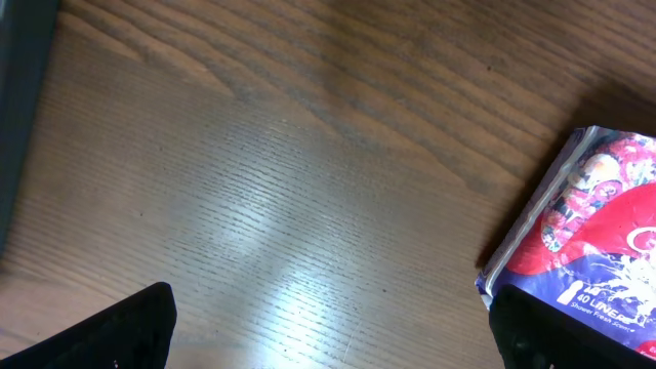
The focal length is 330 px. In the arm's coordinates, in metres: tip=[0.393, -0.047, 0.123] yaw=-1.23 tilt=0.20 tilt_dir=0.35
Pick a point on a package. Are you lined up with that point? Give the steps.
Package: pixel (575, 255)
Where the gripper would land: (329, 184)
Offset right in the image ≈ 0.132 m
Offset up in the image ≈ -0.023 m
Image right, in the arm's axes = (cos(yaw), sin(yaw)) = (cos(-1.23), sin(-1.23)) = (0.334, -0.942)
Image up, in the arm's axes = (-sin(yaw), cos(yaw)) = (0.942, 0.334)
Move = offset right * image right + offset up * image up = 0.132 * (0.334, -0.942) + (-0.023) * (0.942, 0.334) = (0.022, -0.132) m
Target = tip + move = (0.393, -0.047) + (0.022, -0.132) = (0.415, -0.179) m
Distance to move = sqrt(0.022^2 + (-0.132)^2) = 0.134 m
Lined up (within 0.02 m)? 0.134 >= 0.02, so no
